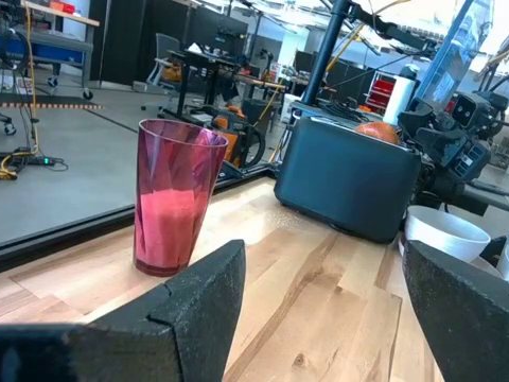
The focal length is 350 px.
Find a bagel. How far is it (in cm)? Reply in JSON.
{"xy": [378, 129], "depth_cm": 60.2}
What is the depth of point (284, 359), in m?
0.316
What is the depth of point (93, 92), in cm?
512.0
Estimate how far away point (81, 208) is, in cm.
214.1
